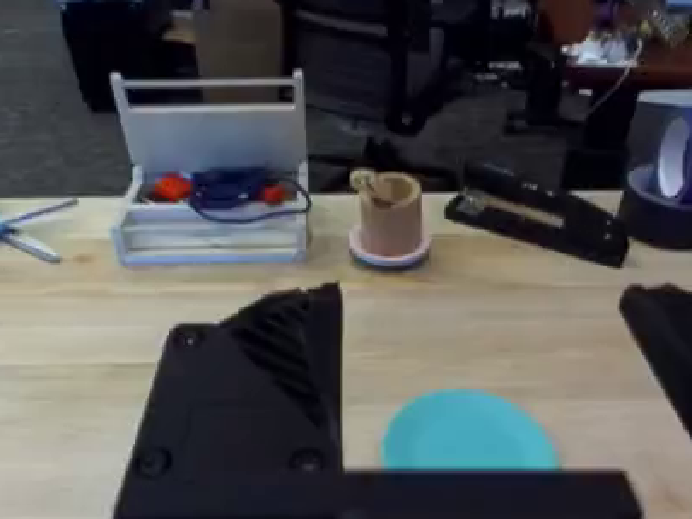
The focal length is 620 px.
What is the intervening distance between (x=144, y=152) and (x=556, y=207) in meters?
0.419

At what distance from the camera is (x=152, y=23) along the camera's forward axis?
3064 mm

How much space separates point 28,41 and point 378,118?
3291 millimetres

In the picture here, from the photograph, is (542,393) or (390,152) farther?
(390,152)

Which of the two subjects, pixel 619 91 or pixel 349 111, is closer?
pixel 619 91

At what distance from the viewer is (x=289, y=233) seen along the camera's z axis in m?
0.606

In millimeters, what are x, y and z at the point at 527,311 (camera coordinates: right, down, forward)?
(159, 45, 546)

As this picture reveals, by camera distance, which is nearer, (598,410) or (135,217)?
(598,410)

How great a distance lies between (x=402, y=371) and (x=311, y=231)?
215 millimetres

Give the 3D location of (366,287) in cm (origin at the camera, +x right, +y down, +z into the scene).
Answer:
(1.9, 2.6, 57.4)

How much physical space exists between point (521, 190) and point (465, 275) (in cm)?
10.6

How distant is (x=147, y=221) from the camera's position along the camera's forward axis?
0.607 m

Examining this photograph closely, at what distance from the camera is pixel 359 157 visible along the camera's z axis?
2401 mm

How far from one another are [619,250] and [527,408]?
22.3 cm

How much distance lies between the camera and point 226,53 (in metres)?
3.019

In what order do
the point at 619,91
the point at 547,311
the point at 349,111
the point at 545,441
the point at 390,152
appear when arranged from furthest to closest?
the point at 390,152 > the point at 349,111 > the point at 619,91 > the point at 547,311 > the point at 545,441

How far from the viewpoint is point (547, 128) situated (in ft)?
9.403

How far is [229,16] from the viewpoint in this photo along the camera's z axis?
2987 millimetres

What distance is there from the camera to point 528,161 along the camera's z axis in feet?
8.563

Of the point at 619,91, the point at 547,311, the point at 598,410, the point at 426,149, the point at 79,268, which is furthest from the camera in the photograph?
the point at 426,149

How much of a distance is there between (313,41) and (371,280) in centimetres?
160.8

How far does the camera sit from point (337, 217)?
0.676 meters

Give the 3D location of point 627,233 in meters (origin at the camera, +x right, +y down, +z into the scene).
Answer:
(0.291, -0.027, 0.643)
